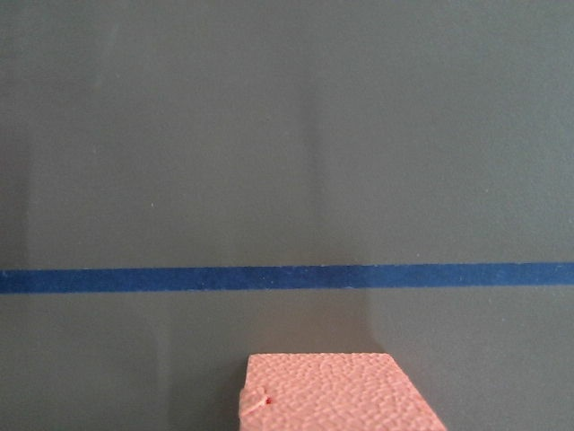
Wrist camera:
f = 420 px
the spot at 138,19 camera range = 0.168 m.
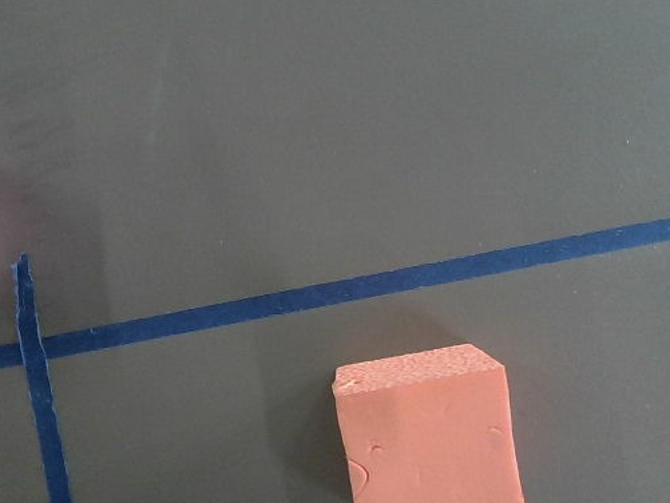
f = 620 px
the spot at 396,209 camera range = 0.269 m.
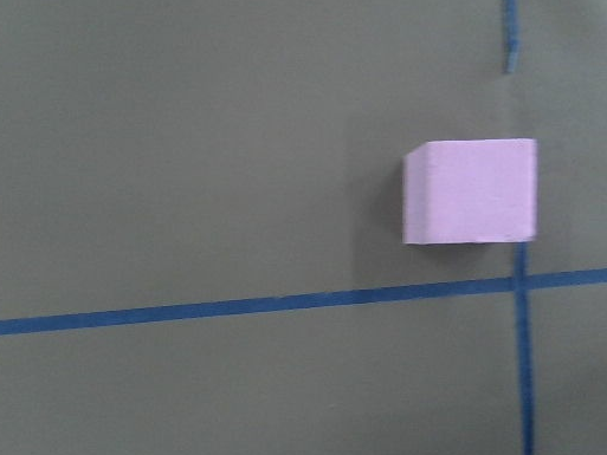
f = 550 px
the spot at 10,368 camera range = 0.345 m.
